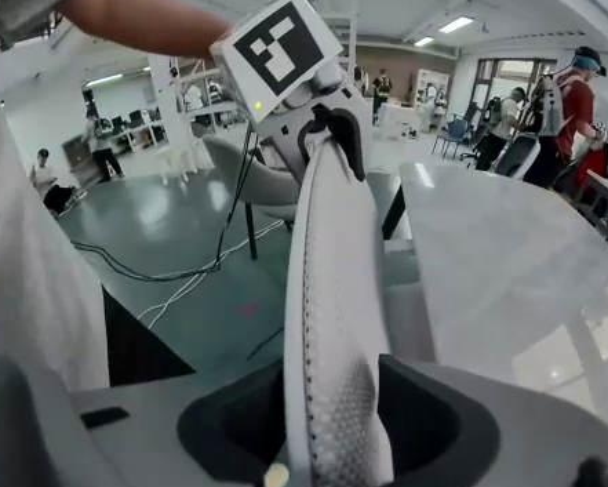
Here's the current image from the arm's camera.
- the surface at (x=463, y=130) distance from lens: 300.6 centimeters
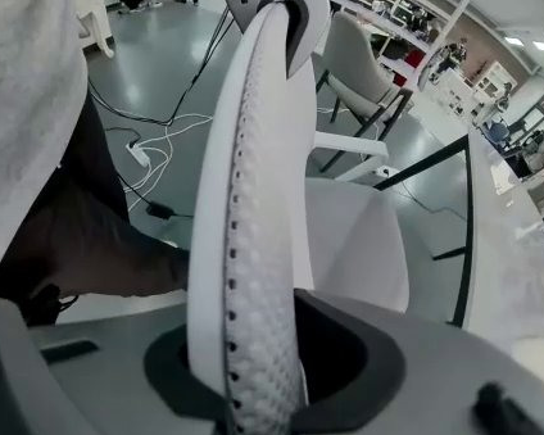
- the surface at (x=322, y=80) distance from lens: 97.6 centimeters
